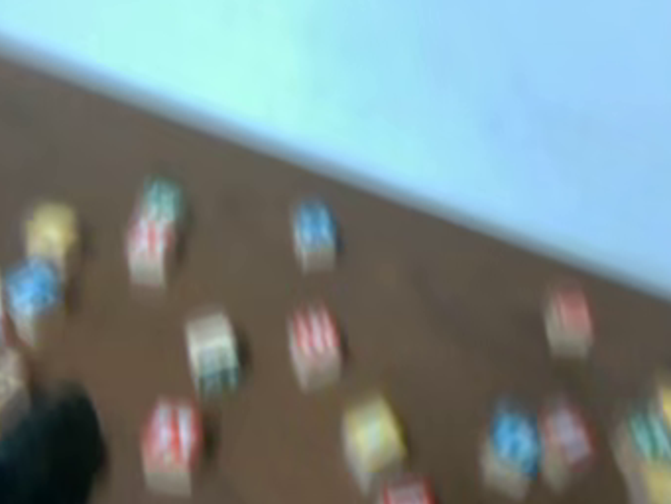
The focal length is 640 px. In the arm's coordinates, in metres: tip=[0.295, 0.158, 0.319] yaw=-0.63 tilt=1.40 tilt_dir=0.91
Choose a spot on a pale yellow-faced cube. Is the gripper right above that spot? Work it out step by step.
Pale yellow-faced cube: pixel (368, 426)
Where the gripper would land: below the picture
Offset right in the picture: about 0.018 m
Offset up in the picture: about 0.205 m
Picture right, in the arm's axes = (cos(yaw), sin(yaw)) = (cos(-0.63), sin(-0.63)) = (0.808, -0.589)
Picture up, in the arm's axes = (-sin(yaw), cos(yaw)) = (0.589, 0.808)
Move = offset right * picture right + offset up * picture up = 0.018 * (0.808, -0.589) + 0.205 * (0.589, 0.808) = (0.135, 0.155) m
Goal = tip + move = (0.295, 0.158) + (0.135, 0.155) = (0.430, 0.313) m
Length of the move = sqrt(0.135^2 + 0.155^2) = 0.206 m
Lined up (within 0.02 m)? 0.206 >= 0.02, so no
